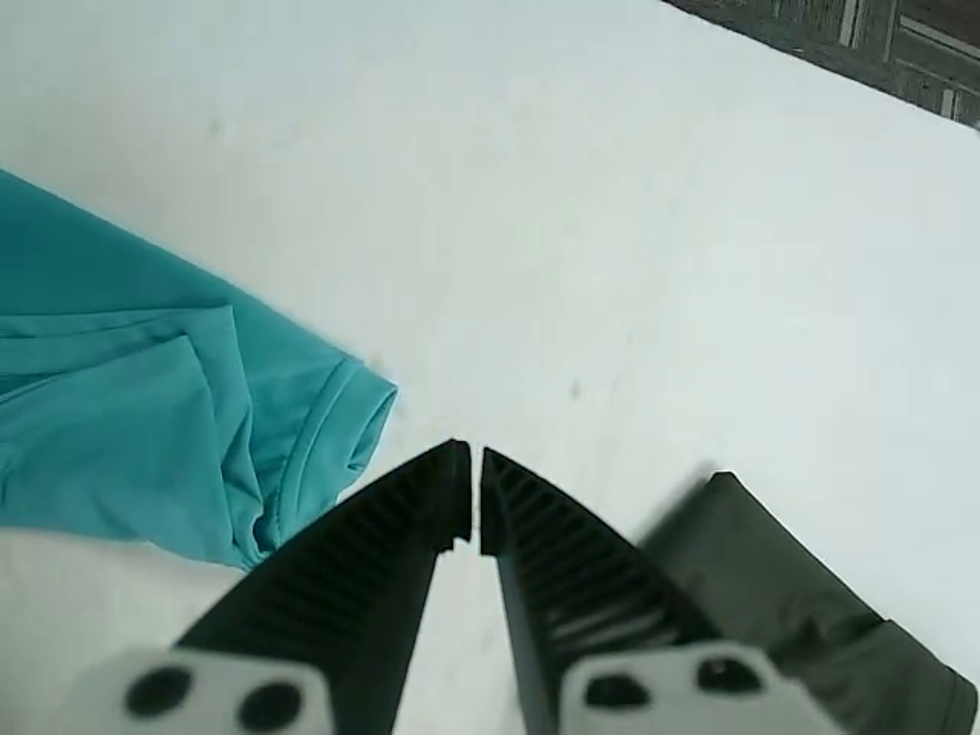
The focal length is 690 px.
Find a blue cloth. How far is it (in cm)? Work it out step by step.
Location: (175, 417)
Opposite edges: (76, 531), (206, 272)
Size in pixels = sqrt((206 - 76)^2 + (531 - 272)^2) = 290 px
Physical size ≈ 11.7 cm
Distance = focal length * physical size / size in pixels = 690 * 11.7 / 290 = 27.8 cm
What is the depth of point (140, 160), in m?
0.31
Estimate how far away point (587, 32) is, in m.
0.37
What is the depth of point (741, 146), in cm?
37.3
